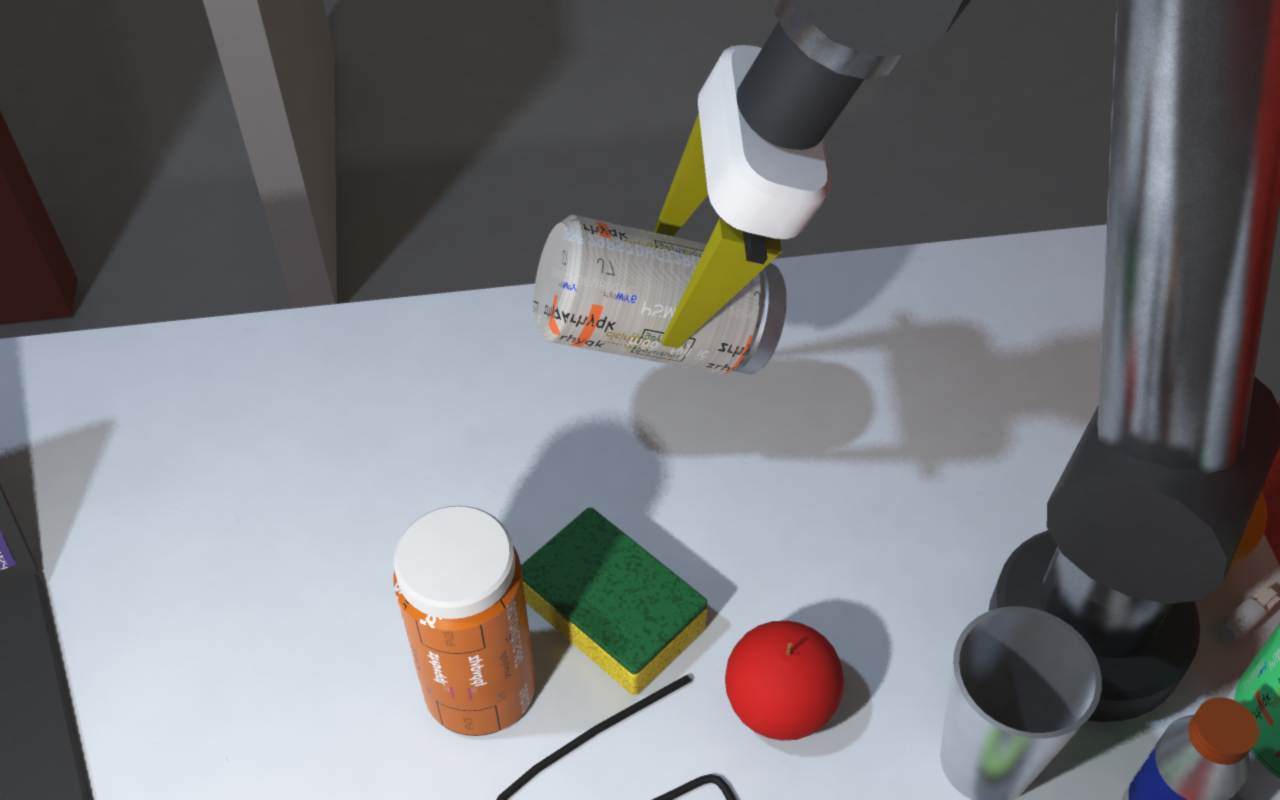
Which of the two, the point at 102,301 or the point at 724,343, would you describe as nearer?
the point at 724,343

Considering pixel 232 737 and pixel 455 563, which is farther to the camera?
pixel 232 737

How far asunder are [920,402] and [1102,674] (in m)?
0.236

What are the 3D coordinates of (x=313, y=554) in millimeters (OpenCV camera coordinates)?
(-206, 97, 890)

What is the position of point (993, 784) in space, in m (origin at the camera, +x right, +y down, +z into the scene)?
(0.190, 0.207, 0.760)

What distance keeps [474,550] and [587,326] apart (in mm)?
158

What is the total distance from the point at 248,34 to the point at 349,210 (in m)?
0.512

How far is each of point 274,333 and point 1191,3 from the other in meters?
0.685

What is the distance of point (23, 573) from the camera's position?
0.866m

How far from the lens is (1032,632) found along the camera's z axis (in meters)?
0.749

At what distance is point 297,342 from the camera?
999 millimetres

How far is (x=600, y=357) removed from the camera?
990mm

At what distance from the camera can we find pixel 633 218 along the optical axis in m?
2.053

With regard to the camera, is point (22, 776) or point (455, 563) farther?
point (22, 776)

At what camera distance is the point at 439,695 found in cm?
77.6

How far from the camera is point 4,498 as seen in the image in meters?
0.847

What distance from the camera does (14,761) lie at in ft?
2.599

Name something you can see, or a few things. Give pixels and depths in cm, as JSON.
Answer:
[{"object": "sponge", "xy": [613, 600], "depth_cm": 83.1}, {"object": "bottle", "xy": [1199, 755], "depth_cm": 70.2}]
